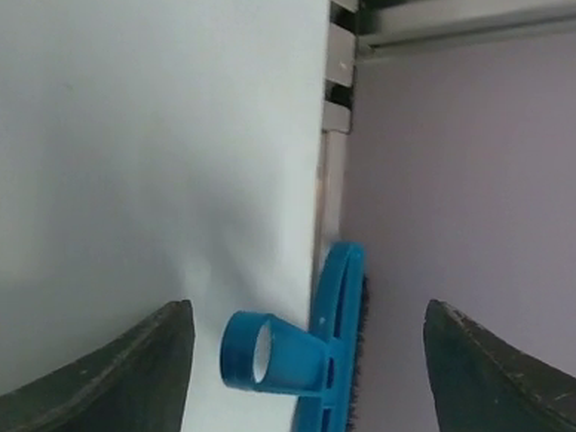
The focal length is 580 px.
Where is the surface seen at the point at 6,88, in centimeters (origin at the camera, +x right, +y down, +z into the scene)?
(-5.7, -2.6, 12.0)

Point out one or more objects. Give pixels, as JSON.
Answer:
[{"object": "brush", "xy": [322, 398]}]

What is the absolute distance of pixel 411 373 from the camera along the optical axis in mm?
244

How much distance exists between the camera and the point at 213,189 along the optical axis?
0.534 feet

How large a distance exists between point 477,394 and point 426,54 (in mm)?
176

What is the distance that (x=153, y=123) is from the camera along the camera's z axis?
0.482ft

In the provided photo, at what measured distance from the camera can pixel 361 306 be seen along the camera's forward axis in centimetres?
26.0

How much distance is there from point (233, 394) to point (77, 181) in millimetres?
80

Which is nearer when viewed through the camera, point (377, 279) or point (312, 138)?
point (312, 138)

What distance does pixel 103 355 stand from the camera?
10.5 centimetres

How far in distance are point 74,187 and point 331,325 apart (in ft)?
0.39

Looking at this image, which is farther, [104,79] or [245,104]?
[245,104]

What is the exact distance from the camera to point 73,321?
13.3 centimetres

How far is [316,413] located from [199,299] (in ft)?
0.23

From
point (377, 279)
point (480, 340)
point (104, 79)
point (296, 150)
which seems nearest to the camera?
point (480, 340)

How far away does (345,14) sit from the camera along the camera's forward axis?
23.6cm

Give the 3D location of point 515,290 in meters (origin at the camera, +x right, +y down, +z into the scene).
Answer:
(0.087, 0.028, 0.217)

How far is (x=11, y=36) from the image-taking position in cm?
12.0
